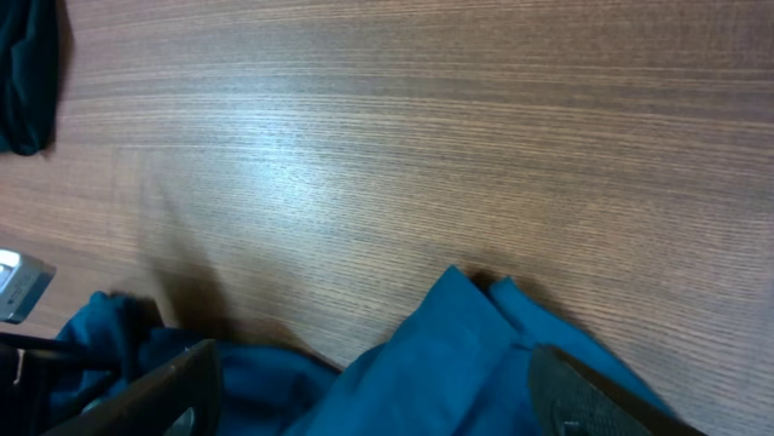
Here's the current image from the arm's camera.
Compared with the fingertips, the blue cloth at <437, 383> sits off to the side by 3 cm right.
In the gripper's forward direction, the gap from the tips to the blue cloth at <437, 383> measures 9 cm.
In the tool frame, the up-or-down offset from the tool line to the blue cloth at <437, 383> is 11 cm down.
